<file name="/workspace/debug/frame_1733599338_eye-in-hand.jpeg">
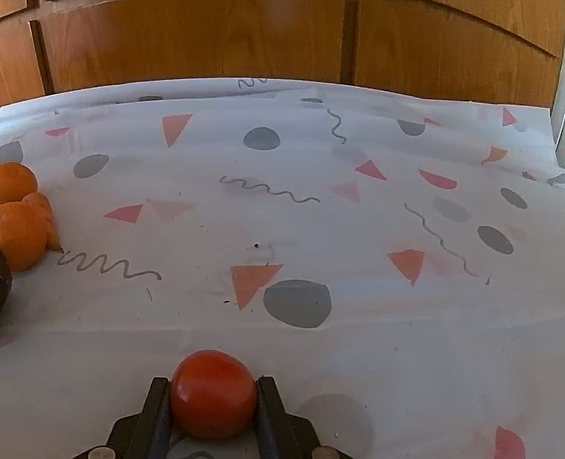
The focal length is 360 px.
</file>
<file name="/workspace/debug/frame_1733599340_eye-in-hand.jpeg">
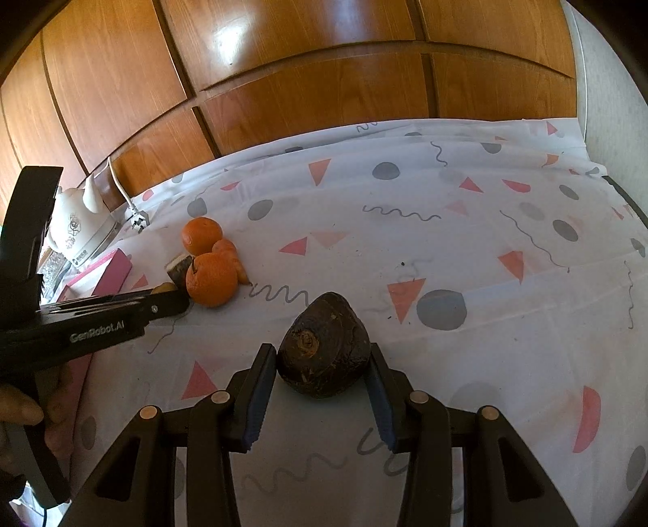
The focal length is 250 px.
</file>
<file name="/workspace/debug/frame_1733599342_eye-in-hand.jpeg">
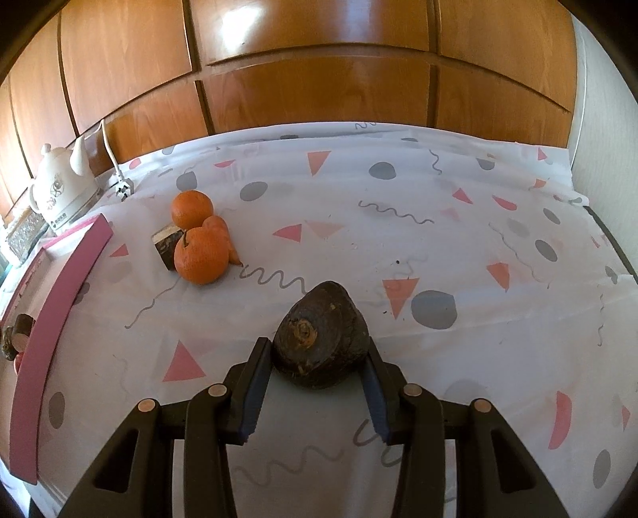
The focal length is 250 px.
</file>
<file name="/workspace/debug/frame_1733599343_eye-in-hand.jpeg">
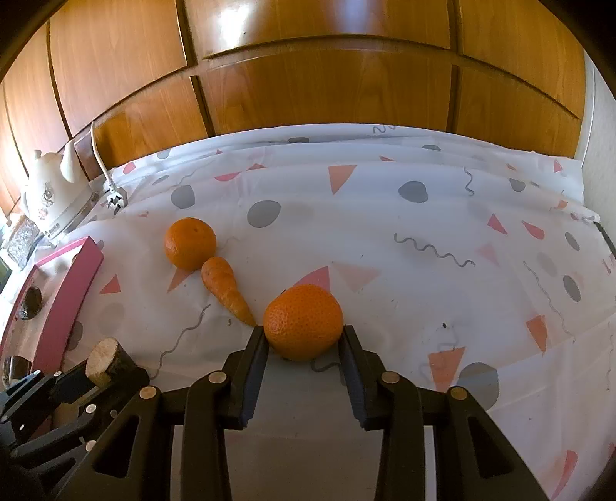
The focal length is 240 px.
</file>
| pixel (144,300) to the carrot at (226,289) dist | 7.6 cm |
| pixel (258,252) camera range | 17.1 cm |
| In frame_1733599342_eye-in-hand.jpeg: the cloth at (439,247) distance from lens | 16.6 cm |
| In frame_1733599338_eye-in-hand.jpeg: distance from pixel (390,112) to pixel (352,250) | 26.6 cm |
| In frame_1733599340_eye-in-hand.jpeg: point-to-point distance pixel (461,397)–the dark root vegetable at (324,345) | 6.9 cm |
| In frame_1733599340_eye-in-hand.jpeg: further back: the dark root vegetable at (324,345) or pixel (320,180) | pixel (320,180) |
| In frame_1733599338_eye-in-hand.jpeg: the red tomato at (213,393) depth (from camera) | 9.6 cm |
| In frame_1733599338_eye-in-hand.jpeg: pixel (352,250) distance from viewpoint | 18.9 cm |
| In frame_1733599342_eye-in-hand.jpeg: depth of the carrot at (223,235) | 16.4 cm |
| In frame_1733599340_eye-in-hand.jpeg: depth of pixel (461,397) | 9.2 cm |
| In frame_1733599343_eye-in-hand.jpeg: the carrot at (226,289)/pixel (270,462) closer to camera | pixel (270,462) |
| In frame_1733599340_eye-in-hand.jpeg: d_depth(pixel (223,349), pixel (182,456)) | 4.4 cm |
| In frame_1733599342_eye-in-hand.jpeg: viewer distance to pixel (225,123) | 34.5 cm |
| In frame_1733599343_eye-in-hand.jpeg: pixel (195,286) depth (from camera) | 15.6 cm |
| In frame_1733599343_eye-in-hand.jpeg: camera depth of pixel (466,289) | 13.1 cm |
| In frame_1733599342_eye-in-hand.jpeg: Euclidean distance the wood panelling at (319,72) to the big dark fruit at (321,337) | 38.5 cm |
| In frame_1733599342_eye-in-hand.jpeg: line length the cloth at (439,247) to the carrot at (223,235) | 15.8 cm |
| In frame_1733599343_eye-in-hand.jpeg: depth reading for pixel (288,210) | 19.5 cm |
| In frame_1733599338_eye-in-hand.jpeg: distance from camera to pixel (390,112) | 38.9 cm |
